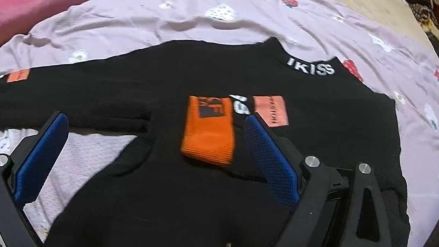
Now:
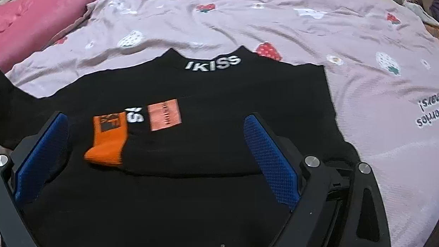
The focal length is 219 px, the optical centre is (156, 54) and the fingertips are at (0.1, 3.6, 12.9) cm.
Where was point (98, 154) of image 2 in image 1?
[202, 147]
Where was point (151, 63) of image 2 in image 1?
[251, 47]
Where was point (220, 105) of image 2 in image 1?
[320, 114]
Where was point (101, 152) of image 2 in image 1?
[205, 145]
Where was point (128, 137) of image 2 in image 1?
[233, 130]
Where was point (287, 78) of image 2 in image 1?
[368, 102]
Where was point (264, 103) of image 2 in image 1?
[352, 123]
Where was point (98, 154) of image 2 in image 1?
[201, 148]
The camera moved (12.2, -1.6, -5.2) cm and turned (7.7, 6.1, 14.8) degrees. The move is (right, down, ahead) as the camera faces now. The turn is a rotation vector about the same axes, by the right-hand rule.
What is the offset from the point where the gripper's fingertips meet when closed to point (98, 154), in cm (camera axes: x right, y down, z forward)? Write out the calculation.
In image 1: (202, 147)
Lens distortion: too large to triangulate
Depth ≈ 24.3 cm
Right of the camera ≈ -7.1 cm
Down from the camera ≈ 12.4 cm
Offset = (right, down, depth) - fingertips = (-7.1, 12.4, 24.3) - (0.1, 3.6, 12.9) = (-7.2, 8.8, 11.4) cm
Between the fingers? no
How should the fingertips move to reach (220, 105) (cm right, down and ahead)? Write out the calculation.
In image 1: (320, 114)
Lens distortion: too large to triangulate
Depth ≈ 28.5 cm
Right of the camera ≈ 8.8 cm
Down from the camera ≈ 7.0 cm
Offset = (right, down, depth) - fingertips = (8.8, 7.0, 28.5) - (0.1, 3.6, 12.9) = (8.7, 3.4, 15.6) cm
Between the fingers? no
